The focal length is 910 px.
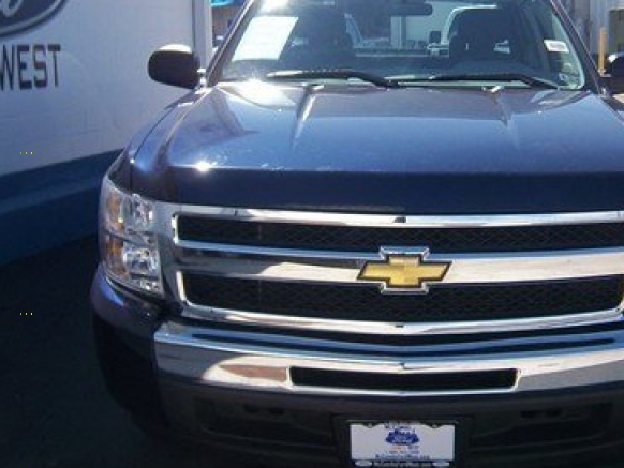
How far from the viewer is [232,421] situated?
2710mm

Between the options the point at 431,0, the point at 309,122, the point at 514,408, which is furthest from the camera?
the point at 431,0

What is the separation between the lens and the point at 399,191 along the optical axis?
8.50 ft

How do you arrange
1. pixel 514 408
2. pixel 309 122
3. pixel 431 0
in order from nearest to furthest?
pixel 514 408
pixel 309 122
pixel 431 0

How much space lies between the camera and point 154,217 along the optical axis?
2776mm

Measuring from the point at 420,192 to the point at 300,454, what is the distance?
827 millimetres

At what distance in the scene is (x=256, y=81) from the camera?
3849 mm

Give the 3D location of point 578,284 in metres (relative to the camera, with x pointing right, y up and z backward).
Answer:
(0.78, -0.15, -2.67)

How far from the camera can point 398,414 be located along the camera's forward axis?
8.32 feet

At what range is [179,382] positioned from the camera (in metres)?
2.68

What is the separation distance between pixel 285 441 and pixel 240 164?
819mm

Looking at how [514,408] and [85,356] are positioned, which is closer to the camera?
[514,408]

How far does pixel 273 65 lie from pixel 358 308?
167cm

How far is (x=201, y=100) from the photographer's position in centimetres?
362

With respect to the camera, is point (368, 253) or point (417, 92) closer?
point (368, 253)

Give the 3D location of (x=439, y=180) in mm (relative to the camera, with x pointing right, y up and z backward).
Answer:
(367, 155, -2622)

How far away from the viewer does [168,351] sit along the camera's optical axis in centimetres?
269

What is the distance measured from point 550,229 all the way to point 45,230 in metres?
4.52

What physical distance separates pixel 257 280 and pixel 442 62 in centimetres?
172

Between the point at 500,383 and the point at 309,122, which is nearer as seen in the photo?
the point at 500,383

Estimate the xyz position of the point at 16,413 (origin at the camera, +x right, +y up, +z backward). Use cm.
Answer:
(-122, -74, -390)

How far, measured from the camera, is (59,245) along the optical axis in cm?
654

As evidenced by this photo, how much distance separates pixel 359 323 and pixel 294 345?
7.7 inches
